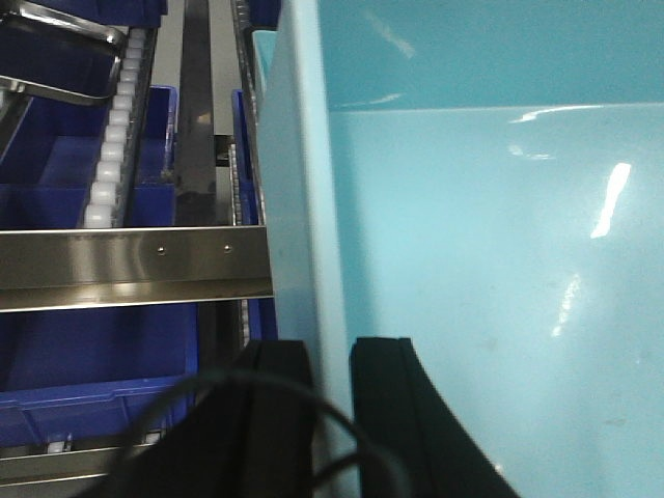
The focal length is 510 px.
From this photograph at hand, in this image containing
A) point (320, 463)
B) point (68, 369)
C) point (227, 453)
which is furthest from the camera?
point (68, 369)

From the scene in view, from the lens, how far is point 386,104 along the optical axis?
22.8cm

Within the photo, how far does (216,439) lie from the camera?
0.079m

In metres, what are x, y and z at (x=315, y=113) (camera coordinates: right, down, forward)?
(-0.001, -0.025, 0.115)

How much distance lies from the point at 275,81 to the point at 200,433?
11.4cm

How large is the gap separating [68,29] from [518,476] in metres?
0.750

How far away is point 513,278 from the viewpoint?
0.213 metres

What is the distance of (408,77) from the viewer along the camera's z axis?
0.712ft

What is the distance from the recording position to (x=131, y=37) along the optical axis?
0.754 metres

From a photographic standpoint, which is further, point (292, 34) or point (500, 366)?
point (500, 366)

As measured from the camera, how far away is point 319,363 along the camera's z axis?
0.101 m

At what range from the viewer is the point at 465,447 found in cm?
7.8

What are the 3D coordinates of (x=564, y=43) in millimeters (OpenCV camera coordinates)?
(104, -77, 217)

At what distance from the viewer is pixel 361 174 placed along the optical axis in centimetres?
22.2

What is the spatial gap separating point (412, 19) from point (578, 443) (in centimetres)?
17.4

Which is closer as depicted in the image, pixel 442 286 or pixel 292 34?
pixel 292 34

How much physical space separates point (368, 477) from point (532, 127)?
0.197m

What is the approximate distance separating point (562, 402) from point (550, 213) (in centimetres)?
7.7

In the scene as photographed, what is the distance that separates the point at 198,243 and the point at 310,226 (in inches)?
15.07

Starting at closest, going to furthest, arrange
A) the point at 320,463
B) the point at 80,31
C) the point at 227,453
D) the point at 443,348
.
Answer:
the point at 227,453
the point at 320,463
the point at 443,348
the point at 80,31

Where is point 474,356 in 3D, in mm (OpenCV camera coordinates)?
(61, 51, 202)

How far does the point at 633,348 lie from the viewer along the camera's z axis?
0.691 feet

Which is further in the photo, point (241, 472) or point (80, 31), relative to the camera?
point (80, 31)
